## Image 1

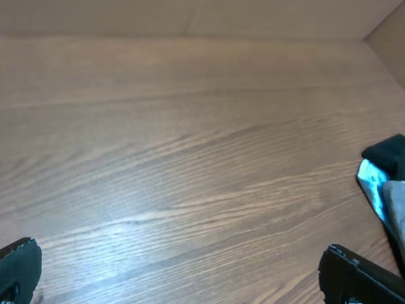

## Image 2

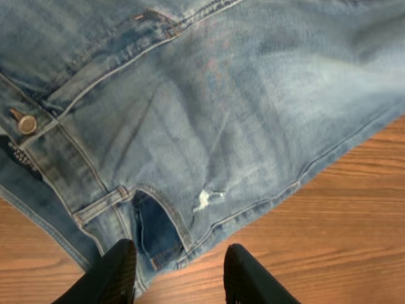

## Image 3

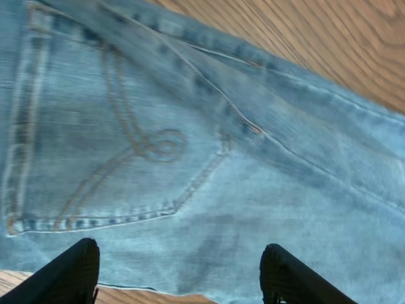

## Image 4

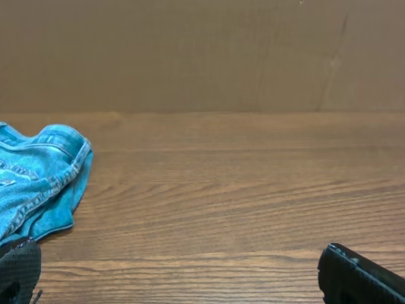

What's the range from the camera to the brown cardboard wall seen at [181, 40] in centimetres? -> Approximately 54.2 centimeters.
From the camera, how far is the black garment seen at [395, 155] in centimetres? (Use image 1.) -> Approximately 70.0 centimeters.
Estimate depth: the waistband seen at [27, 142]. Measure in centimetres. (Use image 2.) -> Approximately 26.2 centimeters.
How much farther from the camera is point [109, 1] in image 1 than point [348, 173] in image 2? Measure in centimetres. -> 15.3 centimeters.
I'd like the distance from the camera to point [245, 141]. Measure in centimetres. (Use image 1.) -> Approximately 58.6 centimeters.
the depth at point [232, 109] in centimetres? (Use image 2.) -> Approximately 29.5 centimeters.
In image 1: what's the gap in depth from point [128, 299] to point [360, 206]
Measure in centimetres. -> Approximately 24.6 centimeters.
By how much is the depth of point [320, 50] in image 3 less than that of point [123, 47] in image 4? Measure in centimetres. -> 28.9 centimeters.
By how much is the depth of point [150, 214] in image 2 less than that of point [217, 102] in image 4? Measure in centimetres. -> 31.3 centimeters.
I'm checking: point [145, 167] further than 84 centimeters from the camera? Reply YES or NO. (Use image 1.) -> NO.
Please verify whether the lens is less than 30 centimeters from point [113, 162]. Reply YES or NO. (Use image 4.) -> NO.
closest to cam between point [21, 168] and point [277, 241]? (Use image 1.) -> Point [21, 168].
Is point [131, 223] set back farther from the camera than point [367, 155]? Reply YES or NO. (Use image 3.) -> NO.
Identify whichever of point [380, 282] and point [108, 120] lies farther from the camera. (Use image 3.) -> Point [380, 282].
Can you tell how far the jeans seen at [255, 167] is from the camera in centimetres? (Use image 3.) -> Approximately 25.2 centimeters.
